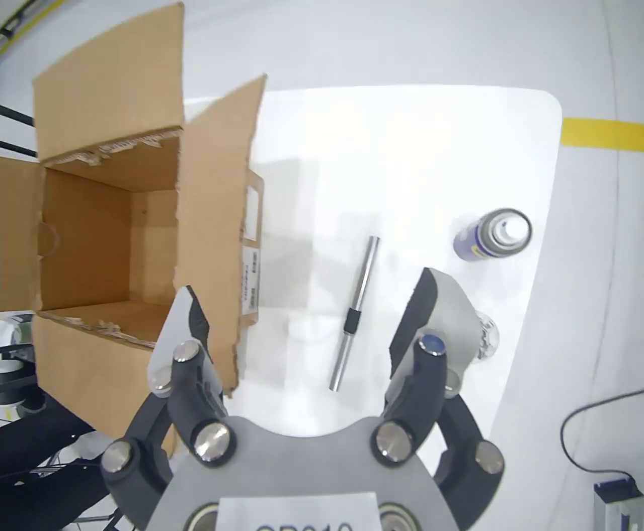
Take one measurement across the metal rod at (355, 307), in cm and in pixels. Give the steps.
Real size ≈ 22.6 cm
Edge pixels: (334, 391), (373, 236)
Apparent size = √((373 − 334)² + (391 − 236)²) = 160 px
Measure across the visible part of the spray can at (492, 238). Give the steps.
Real size ≈ 4.1 cm
Edge pixels: (485, 214), (499, 258)
Apparent size = √((499 − 485)² + (258 − 214)²) = 46 px
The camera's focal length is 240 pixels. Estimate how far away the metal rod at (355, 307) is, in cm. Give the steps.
Depth = focal length × real size ÷ apparent size = 240 × 22.6 ÷ 160 = 33.9 cm
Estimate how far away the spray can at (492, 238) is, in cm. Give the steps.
Depth = focal length × real size ÷ apparent size = 240 × 4.1 ÷ 46 = 21.4 cm
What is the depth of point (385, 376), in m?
0.333
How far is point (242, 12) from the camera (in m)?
1.114
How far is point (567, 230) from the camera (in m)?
0.665
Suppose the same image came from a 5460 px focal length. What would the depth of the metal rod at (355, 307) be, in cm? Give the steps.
Depth = focal length × real size ÷ apparent size = 5460 × 22.6 ÷ 160 = 771.2 cm
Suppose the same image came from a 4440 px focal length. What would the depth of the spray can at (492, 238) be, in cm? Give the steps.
Depth = focal length × real size ÷ apparent size = 4440 × 4.1 ÷ 46 = 395.7 cm
